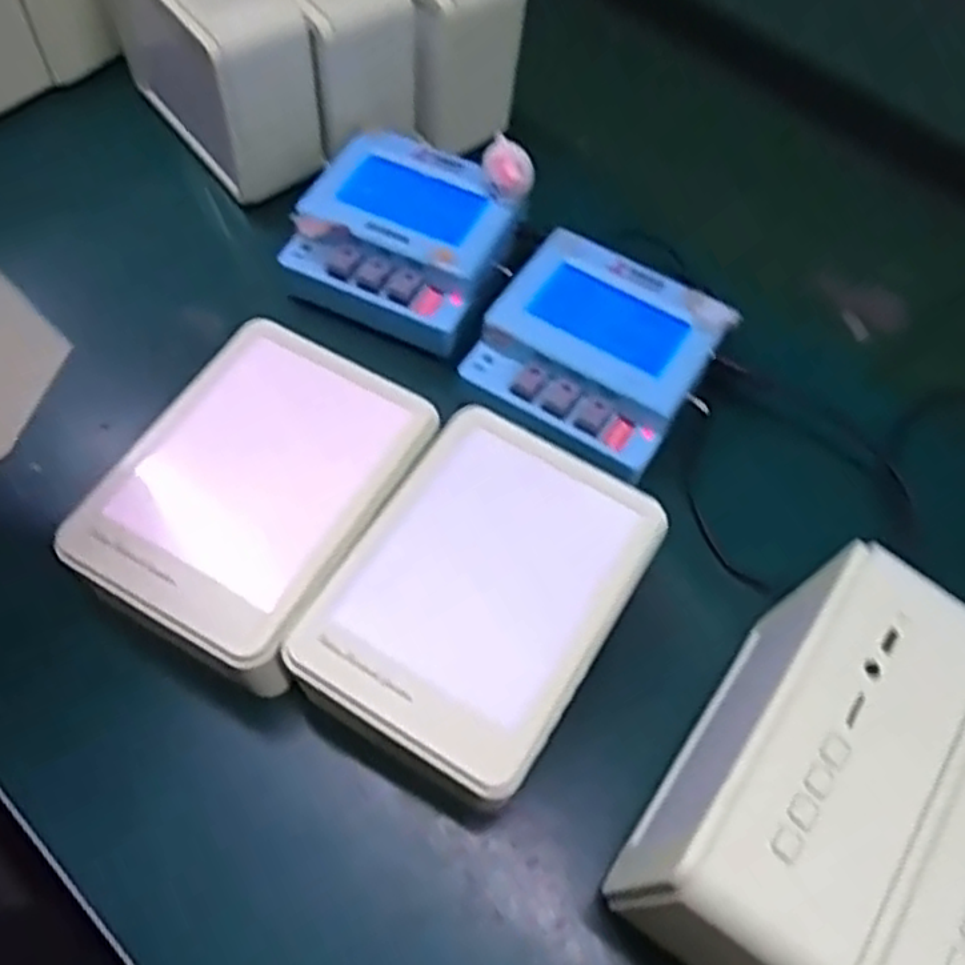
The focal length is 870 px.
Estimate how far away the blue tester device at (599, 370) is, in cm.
43.4
